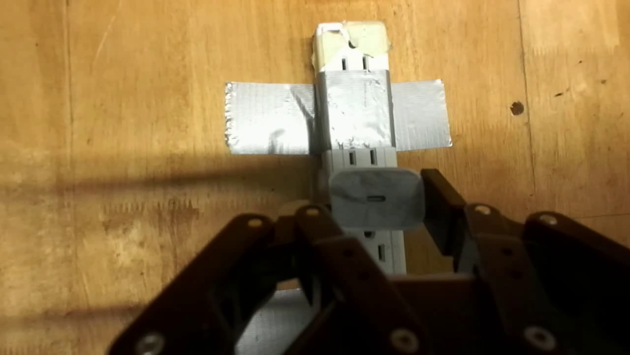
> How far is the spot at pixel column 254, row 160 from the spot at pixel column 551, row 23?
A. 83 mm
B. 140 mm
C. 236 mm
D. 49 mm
C
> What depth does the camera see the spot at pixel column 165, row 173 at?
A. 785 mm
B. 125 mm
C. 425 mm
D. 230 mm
D
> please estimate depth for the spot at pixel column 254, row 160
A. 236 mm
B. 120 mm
A
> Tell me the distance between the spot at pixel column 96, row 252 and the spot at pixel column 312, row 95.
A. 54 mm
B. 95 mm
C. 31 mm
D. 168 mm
D
